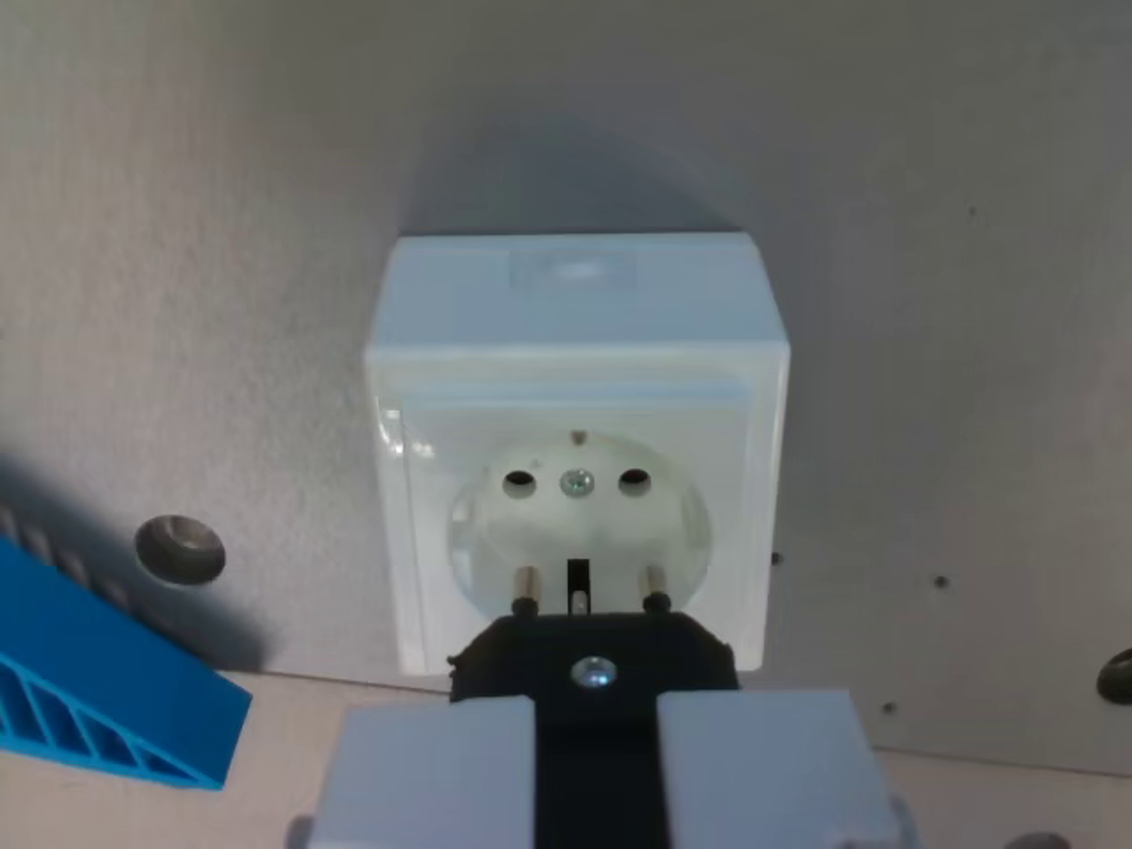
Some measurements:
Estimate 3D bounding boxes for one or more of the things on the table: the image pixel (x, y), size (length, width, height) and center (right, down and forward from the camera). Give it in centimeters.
- white power socket: [616, 404]; [6.1, 5.9, 4.9]; [0.2, 0.2, 18.5] cm

